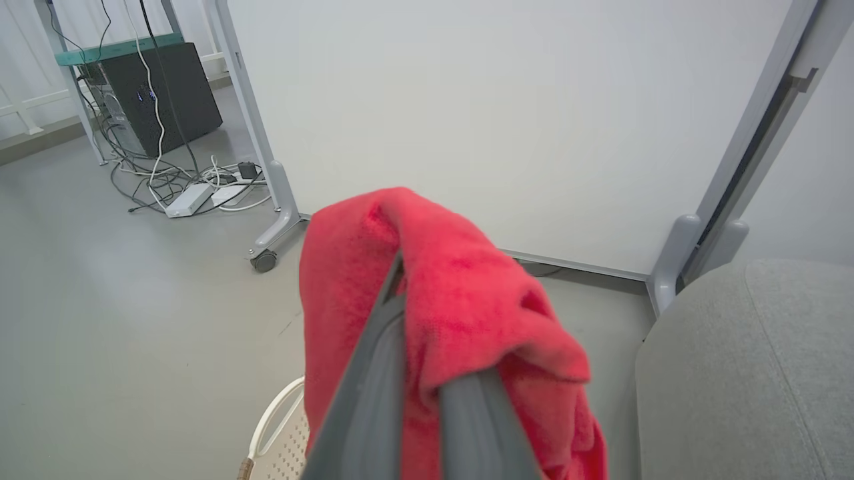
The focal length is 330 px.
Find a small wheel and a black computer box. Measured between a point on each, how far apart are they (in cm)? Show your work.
Small wheel: pixel (262, 262), depth: about 86.6 cm
Black computer box: pixel (117, 77), depth: about 134.8 cm
Gap in the image plane: about 118.7 cm
Depth gap = 134.8 - 86.6 = 48.2 cm
Distance = sqrt(gap in the image plane^2 + depth gap^2) = sqrt(118.7^2 + 48.2^2) = 128.1 cm
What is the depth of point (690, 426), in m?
0.307
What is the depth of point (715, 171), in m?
0.543
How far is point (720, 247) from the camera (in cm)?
60.8
